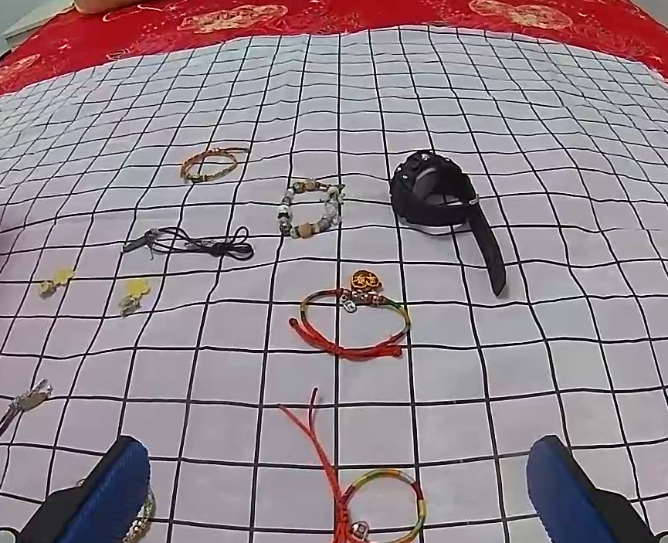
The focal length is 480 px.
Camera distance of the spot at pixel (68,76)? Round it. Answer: 0.72 meters
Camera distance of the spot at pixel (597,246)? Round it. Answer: 0.36 meters
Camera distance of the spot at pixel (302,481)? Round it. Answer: 0.25 meters
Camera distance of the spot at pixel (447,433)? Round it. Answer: 0.27 meters
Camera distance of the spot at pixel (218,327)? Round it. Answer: 0.32 meters
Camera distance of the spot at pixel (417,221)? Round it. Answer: 0.38 meters
